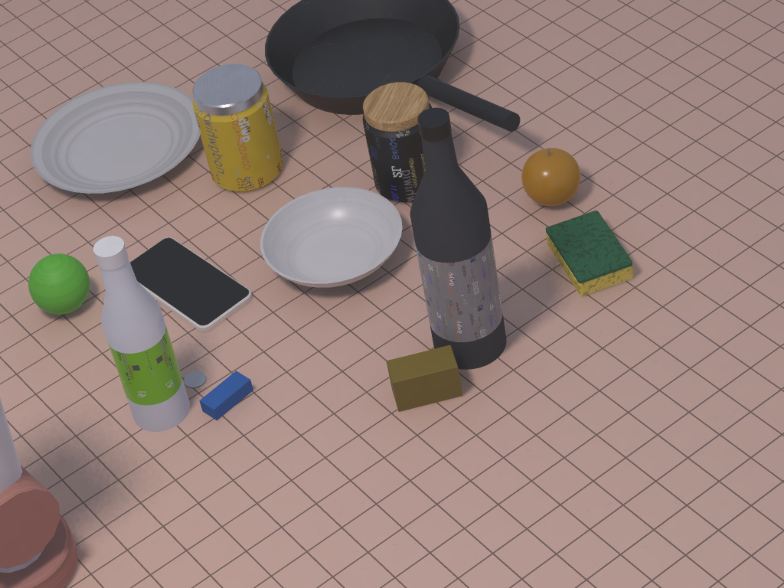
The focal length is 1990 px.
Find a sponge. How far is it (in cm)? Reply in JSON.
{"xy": [589, 253], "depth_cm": 210.5}
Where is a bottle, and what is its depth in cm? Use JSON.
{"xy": [139, 343], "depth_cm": 195.4}
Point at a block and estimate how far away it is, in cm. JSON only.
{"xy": [226, 395], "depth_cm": 203.8}
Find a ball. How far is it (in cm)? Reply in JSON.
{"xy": [59, 283], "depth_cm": 214.5}
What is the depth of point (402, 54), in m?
2.44
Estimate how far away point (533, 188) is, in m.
2.18
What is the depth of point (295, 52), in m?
2.47
